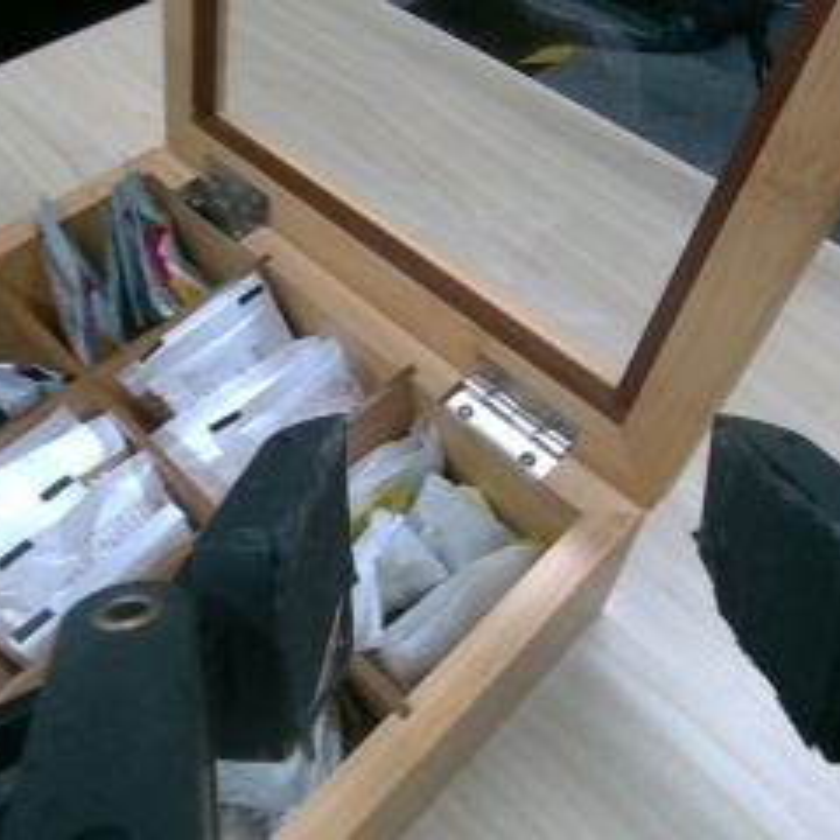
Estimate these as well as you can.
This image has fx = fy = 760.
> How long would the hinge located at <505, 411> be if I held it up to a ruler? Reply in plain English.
Estimated 3.7 cm.
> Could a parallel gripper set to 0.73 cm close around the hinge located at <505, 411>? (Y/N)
N
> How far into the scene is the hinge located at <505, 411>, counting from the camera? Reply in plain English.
Around 22.1 cm.
